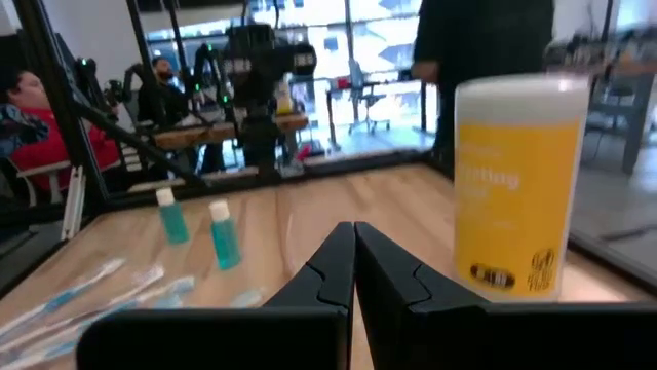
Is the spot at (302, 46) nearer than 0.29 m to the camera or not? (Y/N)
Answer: N
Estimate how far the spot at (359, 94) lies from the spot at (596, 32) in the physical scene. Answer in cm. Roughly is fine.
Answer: 254 cm
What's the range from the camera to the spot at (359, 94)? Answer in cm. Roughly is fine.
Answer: 442 cm
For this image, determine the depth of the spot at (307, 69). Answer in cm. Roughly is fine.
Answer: 60 cm
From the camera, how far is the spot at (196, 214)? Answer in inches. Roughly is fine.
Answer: 25 in
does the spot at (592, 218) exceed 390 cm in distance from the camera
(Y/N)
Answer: N
